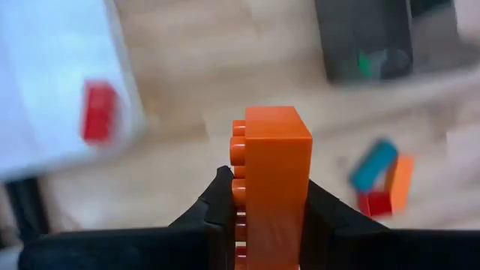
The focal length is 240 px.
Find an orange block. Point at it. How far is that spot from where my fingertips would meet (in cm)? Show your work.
Where the fingertips would meet: at (264, 179), depth ~ 11.0 cm
Orange block: at (400, 172), depth ~ 31.3 cm
Ahead = object depth - fingertip depth = 31.3 - 11.0 = 20.3 cm
Right of the fingertips ~ 19.6 cm
Down from the fingertips ~ 2.6 cm
Straight-line distance = sqrt(ahead**2 + right**2 + down**2) = sqrt(20.3**2 + 19.6**2 + 2.6**2) = 28.3 cm
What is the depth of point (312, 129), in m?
0.313
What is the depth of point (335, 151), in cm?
31.8
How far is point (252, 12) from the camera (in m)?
0.298
